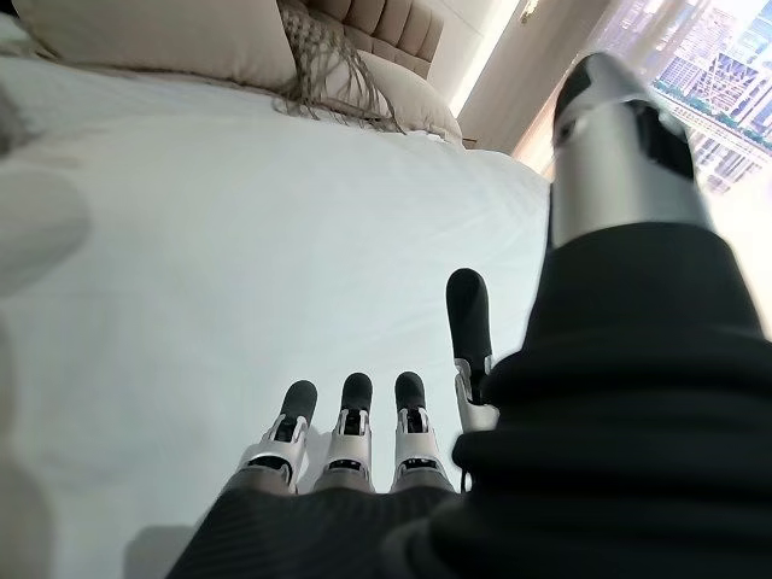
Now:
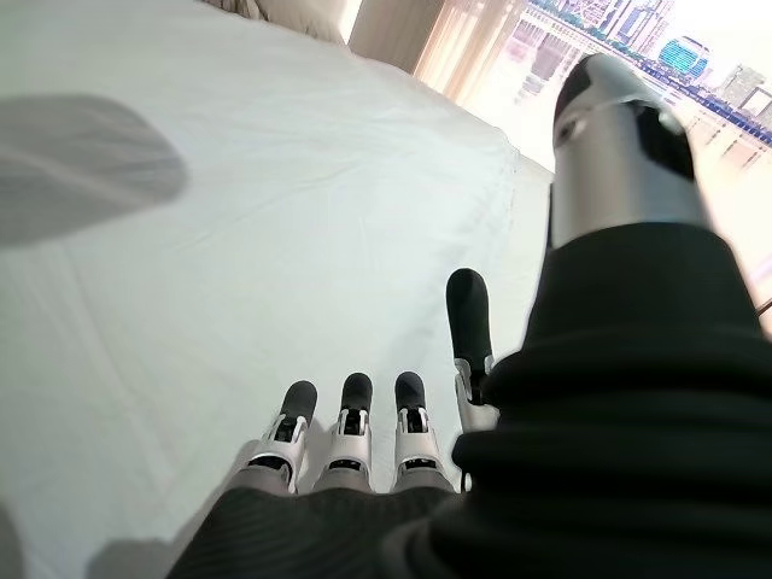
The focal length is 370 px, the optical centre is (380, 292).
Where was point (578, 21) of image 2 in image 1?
[705, 106]
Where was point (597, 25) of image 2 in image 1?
[728, 113]
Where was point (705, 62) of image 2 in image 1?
out of view
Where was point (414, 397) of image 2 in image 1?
on the gripper
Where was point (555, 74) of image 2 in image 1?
hidden
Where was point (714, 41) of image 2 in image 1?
out of view
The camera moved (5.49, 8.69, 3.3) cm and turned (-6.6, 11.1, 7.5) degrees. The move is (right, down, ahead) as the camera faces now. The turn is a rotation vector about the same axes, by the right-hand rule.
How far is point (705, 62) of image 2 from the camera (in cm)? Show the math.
Match in image 1: out of view, so can't triangulate
Depth ≈ 168.1 cm
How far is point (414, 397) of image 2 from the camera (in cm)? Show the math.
Match in image 1: it moves with the camera, so can't triangulate
Depth ≈ 11.1 cm
